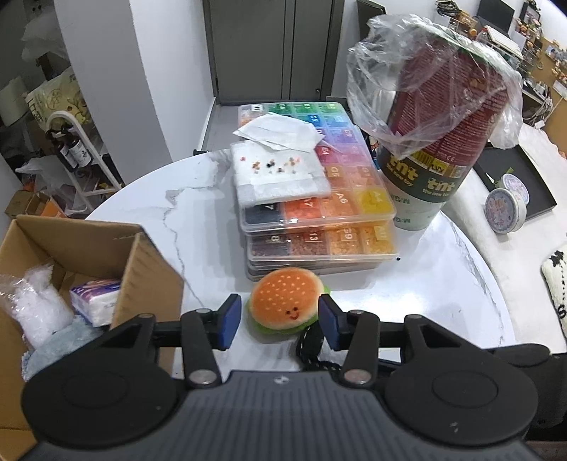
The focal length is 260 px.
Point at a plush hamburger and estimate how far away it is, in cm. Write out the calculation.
Pixel: (285, 306)
Edges: (254, 320), (320, 280)
Size in pixels = √((320 − 254)² + (320 − 280)²) = 77 px
Real size ≈ 5.9 cm
Distance = focal length × real size ÷ size in pixels = 260 × 5.9 ÷ 77 = 19.9 cm
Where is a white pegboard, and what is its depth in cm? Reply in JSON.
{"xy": [276, 177], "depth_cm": 21.2}
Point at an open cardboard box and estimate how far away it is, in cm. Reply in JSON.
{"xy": [106, 248], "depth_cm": 16.5}
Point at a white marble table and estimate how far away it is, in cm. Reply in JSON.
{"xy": [443, 284], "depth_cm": 23.7}
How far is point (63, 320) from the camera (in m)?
0.15
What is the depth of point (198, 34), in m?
1.03
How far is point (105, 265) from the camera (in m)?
0.19
